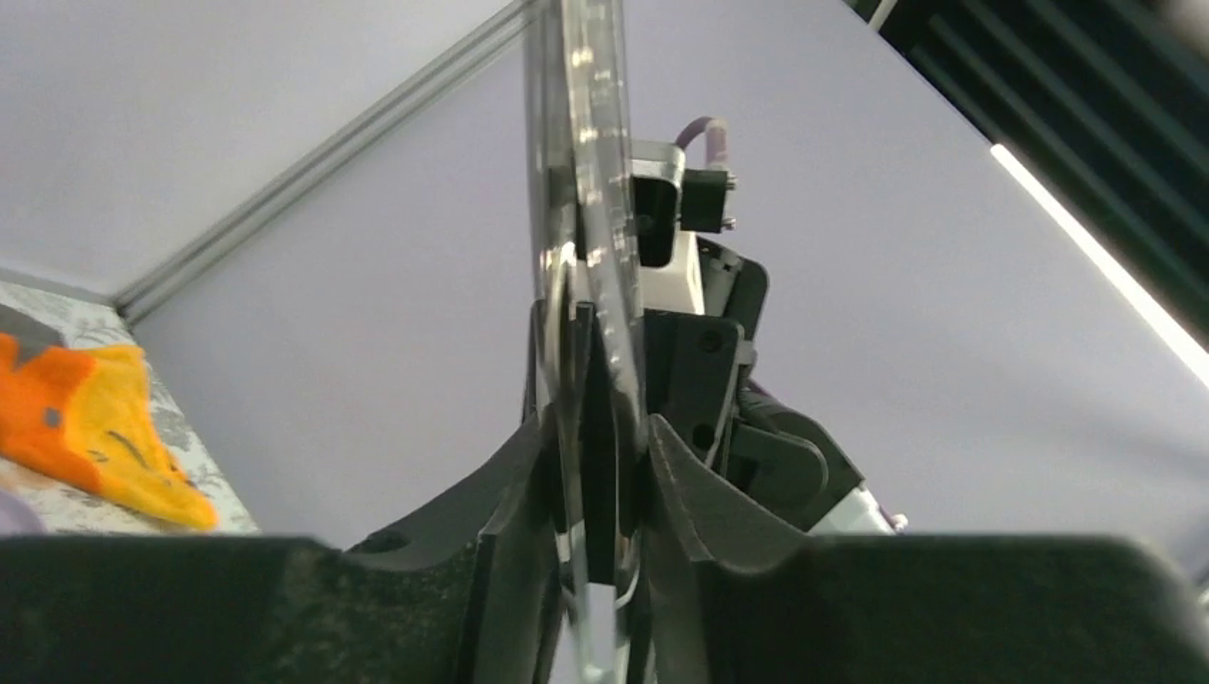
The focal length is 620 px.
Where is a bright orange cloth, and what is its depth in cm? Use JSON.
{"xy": [77, 428], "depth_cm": 50.9}
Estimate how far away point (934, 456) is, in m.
0.71
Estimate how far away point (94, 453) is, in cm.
50.9
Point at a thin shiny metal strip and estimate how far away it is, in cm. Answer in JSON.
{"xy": [476, 50], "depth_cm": 78.7}
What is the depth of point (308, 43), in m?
0.62
